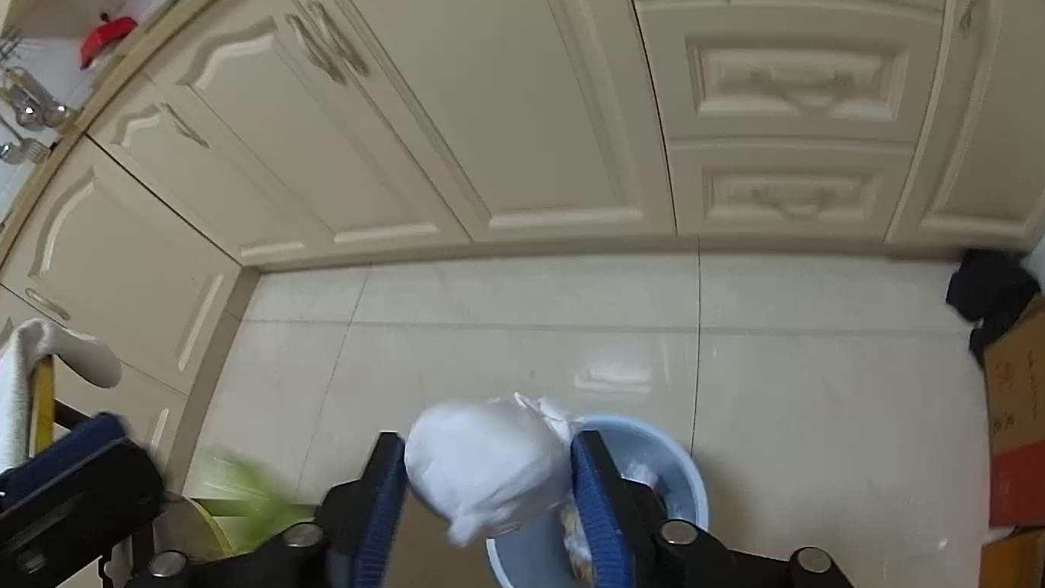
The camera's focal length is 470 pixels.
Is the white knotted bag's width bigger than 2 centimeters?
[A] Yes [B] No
A
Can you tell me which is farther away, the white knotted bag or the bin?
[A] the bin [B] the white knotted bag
A
